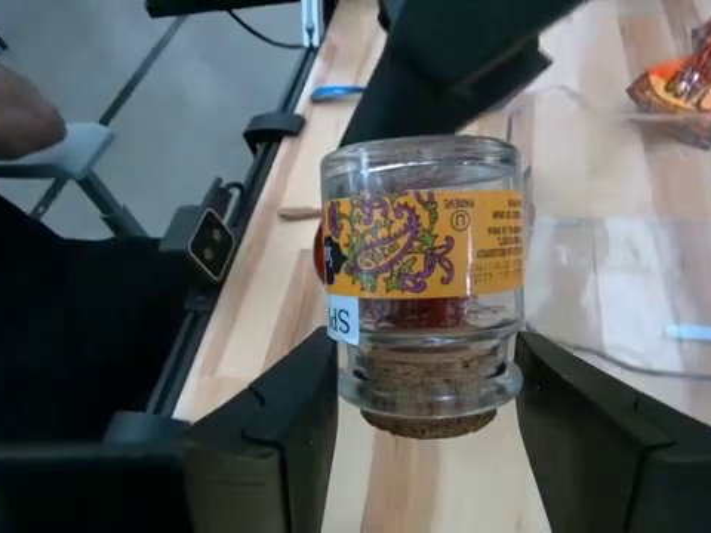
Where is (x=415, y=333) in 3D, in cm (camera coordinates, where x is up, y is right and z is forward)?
(-1.2, 1.0, 8.3)

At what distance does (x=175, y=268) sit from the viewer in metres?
0.36

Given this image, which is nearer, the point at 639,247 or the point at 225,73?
the point at 639,247

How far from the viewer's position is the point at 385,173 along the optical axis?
82 millimetres

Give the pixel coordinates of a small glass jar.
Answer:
(419, 253)

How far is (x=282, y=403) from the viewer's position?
0.07 meters

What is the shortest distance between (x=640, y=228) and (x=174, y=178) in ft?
6.04

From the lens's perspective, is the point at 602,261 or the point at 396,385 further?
the point at 602,261

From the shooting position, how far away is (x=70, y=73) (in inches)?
102.70

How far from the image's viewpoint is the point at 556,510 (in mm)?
80

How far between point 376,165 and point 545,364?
47 mm

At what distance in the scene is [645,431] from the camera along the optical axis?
6.0cm

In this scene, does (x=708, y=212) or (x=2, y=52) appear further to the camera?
(x=2, y=52)

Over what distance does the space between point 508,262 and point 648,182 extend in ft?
1.10

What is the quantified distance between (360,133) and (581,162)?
0.32 metres

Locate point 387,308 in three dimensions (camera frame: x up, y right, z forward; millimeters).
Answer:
(-7, 6, 84)

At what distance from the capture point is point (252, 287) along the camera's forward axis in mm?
379

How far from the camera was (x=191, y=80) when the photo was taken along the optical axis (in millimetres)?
2308
